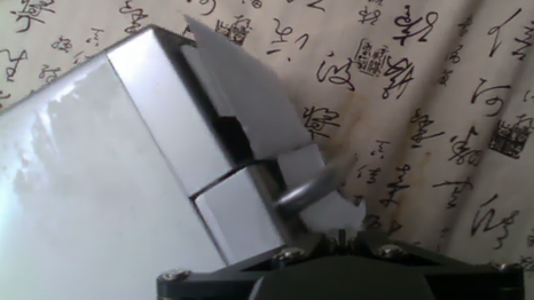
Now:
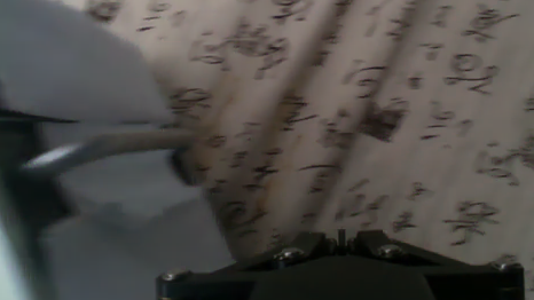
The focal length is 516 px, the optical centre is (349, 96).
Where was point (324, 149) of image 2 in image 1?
[457, 166]
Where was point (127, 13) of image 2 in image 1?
[256, 36]
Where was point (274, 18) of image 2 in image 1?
[396, 39]
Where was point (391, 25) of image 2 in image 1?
[514, 45]
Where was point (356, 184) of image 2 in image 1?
[489, 200]
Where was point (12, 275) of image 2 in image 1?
out of view
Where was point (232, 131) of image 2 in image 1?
[362, 149]
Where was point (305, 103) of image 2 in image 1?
[431, 121]
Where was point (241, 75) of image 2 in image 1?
[367, 94]
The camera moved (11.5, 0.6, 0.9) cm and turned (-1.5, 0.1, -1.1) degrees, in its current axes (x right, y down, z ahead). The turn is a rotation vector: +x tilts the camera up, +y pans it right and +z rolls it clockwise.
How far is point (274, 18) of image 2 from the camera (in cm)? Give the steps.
In image 1: (396, 39)
Lens distortion: small
Corrected for the turn = (396, 39) rotated by (1.5, -0.1, 1.1) degrees = (396, 26)
Shift in x = 396 - 274 = 122 px
Pixels from centre = 396 - 349 = 47 px
Depth = (focal length * move right - pixels from centre * move ahead) / shift = (516 * 11.5 - 47 * 0.9) / 122 = (5934 - 42.3) / 122 = 5891.7 / 122 = 48.3 cm
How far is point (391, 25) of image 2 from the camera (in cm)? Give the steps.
In image 1: (514, 45)
Lens distortion: small
Corrected for the turn = (514, 45) rotated by (1.5, -0.1, 1.1) degrees = (515, 35)
Shift in x = 515 - 391 = 124 px
Pixels from centre = 515 - 349 = 166 px
Depth = (focal length * move right - pixels from centre * move ahead) / shift = (516 * 11.5 - 166 * 0.9) / 124 = (5934 - 149.4) / 124 = 5784.6 / 124 = 46.7 cm
